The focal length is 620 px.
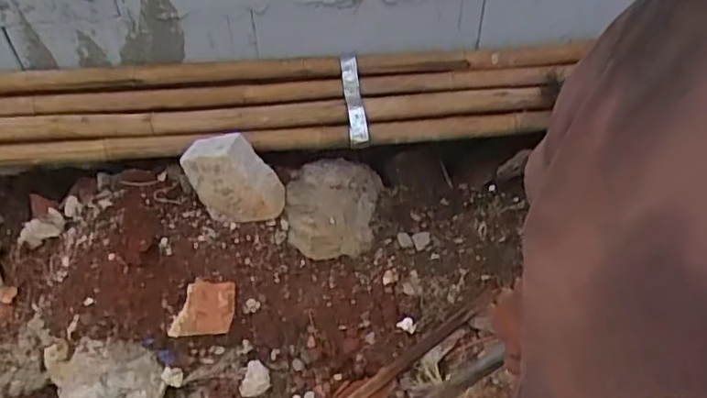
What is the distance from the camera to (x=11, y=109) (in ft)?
5.18

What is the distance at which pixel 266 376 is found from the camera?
56.66 inches

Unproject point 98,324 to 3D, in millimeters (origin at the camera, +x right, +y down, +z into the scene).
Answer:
(-599, 293, 1451)

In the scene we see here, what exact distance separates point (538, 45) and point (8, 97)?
1375mm

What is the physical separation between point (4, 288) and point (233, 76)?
79.3cm

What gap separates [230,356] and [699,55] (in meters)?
1.36

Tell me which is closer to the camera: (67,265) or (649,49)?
(649,49)

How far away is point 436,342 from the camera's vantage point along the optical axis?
1.39 metres

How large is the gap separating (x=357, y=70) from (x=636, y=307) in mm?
1439

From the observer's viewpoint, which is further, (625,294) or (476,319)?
(476,319)

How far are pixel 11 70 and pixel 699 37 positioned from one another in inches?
68.16

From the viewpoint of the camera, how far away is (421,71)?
1.64 meters

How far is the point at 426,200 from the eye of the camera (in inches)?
67.55

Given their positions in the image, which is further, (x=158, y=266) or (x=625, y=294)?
(x=158, y=266)

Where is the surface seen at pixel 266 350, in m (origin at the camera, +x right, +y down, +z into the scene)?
(-0.208, 0.360, 1.470)

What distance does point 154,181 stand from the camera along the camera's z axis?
155.8 centimetres

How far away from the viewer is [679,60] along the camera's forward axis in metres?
0.25

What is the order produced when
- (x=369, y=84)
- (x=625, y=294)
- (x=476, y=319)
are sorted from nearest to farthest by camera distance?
1. (x=625, y=294)
2. (x=476, y=319)
3. (x=369, y=84)

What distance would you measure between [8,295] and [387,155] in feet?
3.46

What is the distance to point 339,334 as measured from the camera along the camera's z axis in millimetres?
1475

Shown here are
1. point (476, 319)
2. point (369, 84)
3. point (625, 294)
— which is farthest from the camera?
point (369, 84)

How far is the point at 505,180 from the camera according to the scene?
5.606 feet

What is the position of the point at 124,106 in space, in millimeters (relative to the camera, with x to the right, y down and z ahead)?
(-593, -238, 1600)
